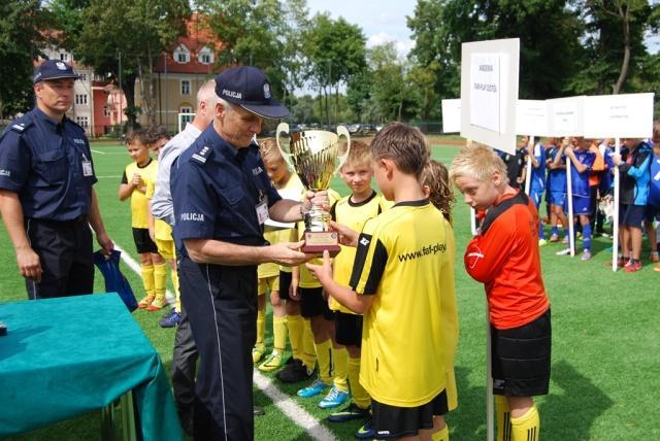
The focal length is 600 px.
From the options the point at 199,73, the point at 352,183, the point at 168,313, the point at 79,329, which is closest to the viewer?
the point at 79,329

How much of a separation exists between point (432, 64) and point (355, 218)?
63.1 meters

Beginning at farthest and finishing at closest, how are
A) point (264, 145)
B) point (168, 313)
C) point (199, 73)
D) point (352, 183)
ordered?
point (199, 73)
point (168, 313)
point (264, 145)
point (352, 183)

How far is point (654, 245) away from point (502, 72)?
7200 mm

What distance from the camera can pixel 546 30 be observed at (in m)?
52.5

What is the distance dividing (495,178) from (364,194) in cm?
109

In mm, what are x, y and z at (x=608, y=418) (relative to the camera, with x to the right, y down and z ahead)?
(1962, 1396, 4250)

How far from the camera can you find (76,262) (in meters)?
4.25

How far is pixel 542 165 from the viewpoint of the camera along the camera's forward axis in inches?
446

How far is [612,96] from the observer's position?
8.30 m

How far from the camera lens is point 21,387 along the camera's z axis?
2.26 metres

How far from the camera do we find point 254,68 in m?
2.79

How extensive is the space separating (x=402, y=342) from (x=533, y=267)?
97 centimetres

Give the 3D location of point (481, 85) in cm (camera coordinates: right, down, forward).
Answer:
(93, -84, 372)

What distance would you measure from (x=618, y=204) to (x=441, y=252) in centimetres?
680

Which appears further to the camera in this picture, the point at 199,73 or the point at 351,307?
the point at 199,73

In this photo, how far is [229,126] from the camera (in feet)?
9.43

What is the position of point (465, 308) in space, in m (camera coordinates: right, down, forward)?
(1.53, 1.00, 6.84)

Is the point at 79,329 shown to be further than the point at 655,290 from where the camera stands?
No

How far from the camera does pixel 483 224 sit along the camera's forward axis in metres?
3.29

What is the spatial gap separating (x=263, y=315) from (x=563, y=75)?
2188 inches

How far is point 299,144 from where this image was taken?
330cm

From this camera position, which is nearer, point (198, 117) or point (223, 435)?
point (223, 435)
